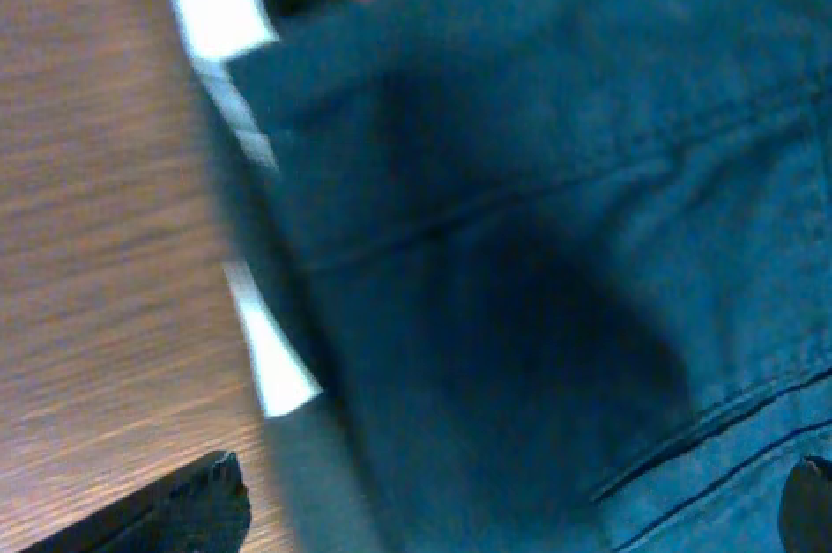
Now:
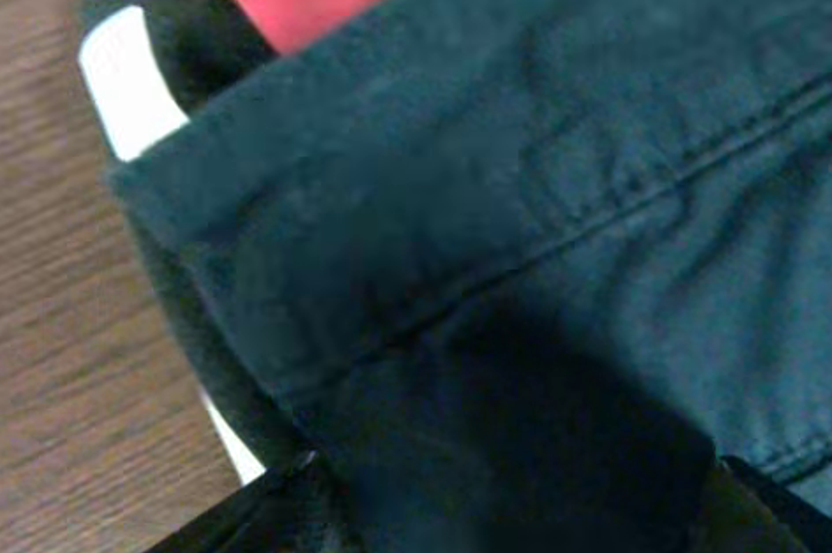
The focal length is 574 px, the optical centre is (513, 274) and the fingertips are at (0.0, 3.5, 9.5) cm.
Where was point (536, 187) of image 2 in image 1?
[561, 128]
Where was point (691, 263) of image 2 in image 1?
[675, 213]
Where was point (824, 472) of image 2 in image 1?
[758, 414]
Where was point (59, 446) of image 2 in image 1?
[94, 308]
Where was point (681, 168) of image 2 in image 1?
[676, 133]
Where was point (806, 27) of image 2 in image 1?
[784, 41]
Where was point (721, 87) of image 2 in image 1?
[715, 75]
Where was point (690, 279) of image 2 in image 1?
[672, 225]
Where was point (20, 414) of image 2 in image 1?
[63, 275]
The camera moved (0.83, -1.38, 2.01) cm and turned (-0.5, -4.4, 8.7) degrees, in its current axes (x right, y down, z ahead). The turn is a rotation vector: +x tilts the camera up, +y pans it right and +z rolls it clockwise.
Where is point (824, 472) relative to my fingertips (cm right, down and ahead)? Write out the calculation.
In image 1: (758, 414)
Lens distortion: small
Without the rotation = (758, 414) rotated by (0.5, 4.4, -8.7) degrees = (830, 371)
Disparity in y = 371 - 472 = -101 px
Pixels from centre = 371 - 274 = 97 px
Depth = (focal length · move down - pixels from centre · move ahead) / disparity = (574 · (-1.38) - 97 · 2.01) / (-101) = (-792.12 - 194.97) / (-101) = -987.09 / (-101) = 9.8 cm
Right of the camera = (x - centre x) · depth / focal length = (824 - 513) · 9.8 / 574 = 5.3 cm
Down from the camera = (y - centre y) · depth / focal length = (472 - 274) · 9.8 / 574 = 3.4 cm
Offset = (right, down, depth) - fingertips = (5.3, 3.4, 9.8) - (0.0, 3.5, 9.5) = (5.3, -0.1, 0.3) cm
Would the fingertips close on that exact spot? no
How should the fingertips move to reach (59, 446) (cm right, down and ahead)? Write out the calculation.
In image 1: (94, 308)
Lens distortion: small
Without the rotation = (94, 308) rotated by (0.5, 4.4, -8.7) degrees = (167, 358)
Disparity in x = 167 - 59 = 108 px
Pixels from centre = 167 - 513 = -346 px
Depth = (focal length · move right - pixels from centre · move ahead) / disparity = (574 · 0.83 - (-346) · 2.01) / 108 = (476.42 - (-695.46)) / 108 = 1171.88 / 108 = 10.9 cm
Right of the camera ≈ -8.8 cm
Down from the camera ≈ 3.3 cm
Offset = (right, down, depth) - fingertips = (-8.8, 3.3, 10.9) - (0.0, 3.5, 9.5) = (-8.8, -0.2, 1.4) cm
Would the fingertips close on that exact spot? no
